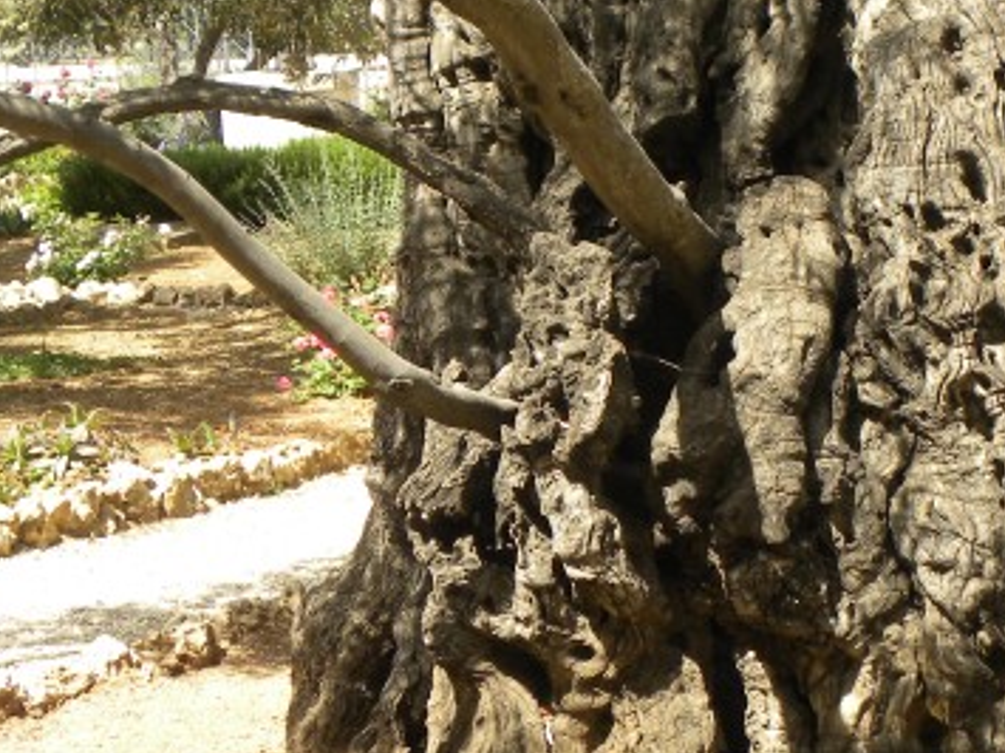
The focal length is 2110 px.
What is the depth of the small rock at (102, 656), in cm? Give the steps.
Endpoints: (70, 662), (135, 662)
Physical size ≈ 22.5 cm
Size in the image = 135 - 70 = 65 px
Distance = focal length · physical size / size in the image = 2110 · 22.5 / 65 = 730.4 cm
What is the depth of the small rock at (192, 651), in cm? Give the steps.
Endpoints: (148, 655), (226, 655)
Physical size ≈ 27.6 cm
Size in the image = 226 - 148 = 78 px
Distance = focal length · physical size / size in the image = 2110 · 27.6 / 78 = 746.6 cm
